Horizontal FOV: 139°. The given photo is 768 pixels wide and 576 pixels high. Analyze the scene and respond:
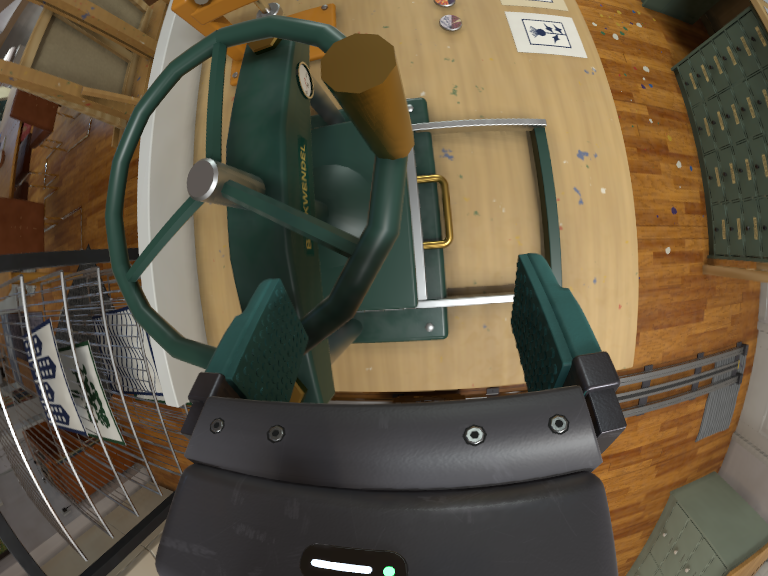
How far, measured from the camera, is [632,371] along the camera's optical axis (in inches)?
48.80

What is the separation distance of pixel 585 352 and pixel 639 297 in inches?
64.90

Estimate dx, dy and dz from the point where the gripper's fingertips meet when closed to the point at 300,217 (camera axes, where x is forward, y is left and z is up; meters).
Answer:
(0.034, 0.052, 0.044)

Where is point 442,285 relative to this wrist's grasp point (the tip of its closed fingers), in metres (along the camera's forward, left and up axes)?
(0.347, -0.083, 0.010)

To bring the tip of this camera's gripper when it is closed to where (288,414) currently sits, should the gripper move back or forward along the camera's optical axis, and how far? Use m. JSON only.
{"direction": "back", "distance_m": 0.064}

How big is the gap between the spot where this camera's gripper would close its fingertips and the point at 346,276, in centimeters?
4.1

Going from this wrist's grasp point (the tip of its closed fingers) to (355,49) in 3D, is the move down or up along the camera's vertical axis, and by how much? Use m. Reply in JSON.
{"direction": "up", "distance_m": 0.078}

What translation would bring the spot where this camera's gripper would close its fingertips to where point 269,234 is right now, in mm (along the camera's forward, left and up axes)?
(100, 95, 47)

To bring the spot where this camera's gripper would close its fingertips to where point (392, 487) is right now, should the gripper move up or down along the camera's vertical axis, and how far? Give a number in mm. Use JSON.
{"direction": "down", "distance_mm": 31}

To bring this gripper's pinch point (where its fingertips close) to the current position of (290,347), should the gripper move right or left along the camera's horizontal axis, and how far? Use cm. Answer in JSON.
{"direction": "left", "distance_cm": 4.7}

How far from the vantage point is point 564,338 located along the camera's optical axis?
7.8cm

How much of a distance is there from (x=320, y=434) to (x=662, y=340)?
73.83 inches

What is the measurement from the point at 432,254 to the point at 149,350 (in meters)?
0.695

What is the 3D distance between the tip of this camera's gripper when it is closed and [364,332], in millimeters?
382

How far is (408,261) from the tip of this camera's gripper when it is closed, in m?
0.268

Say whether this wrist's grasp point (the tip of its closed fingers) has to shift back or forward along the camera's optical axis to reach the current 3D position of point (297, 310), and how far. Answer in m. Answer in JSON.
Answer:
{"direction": "forward", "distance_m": 0.112}

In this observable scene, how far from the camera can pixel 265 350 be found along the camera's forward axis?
110 millimetres

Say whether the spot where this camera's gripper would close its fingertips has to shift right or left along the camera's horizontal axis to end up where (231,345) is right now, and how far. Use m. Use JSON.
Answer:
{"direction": "left", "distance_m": 0.059}

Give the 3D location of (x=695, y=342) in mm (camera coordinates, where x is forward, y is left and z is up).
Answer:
(1148, -1758, -308)

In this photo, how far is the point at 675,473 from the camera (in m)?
1.220
